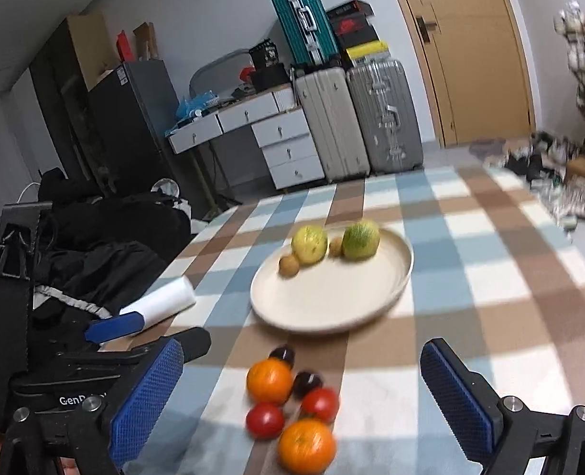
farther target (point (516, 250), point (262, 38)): Point (262, 38).
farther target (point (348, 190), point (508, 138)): Point (508, 138).
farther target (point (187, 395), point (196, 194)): Point (196, 194).
